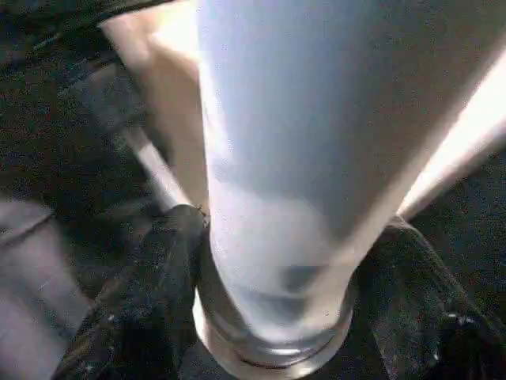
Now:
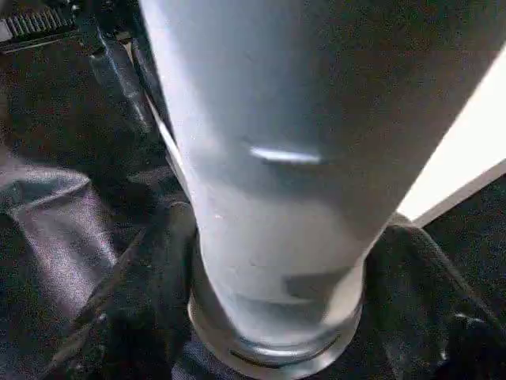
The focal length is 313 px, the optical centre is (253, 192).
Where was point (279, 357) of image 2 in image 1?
moved
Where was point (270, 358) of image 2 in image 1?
moved
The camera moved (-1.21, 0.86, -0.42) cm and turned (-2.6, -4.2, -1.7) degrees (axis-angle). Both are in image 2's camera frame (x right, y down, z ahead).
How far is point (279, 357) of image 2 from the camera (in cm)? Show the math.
Match in image 1: it moved, so can't triangulate
Depth by eye: about 9.1 cm
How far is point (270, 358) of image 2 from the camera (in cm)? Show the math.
Match in image 1: it moved, so can't triangulate
Depth by eye: about 9.1 cm
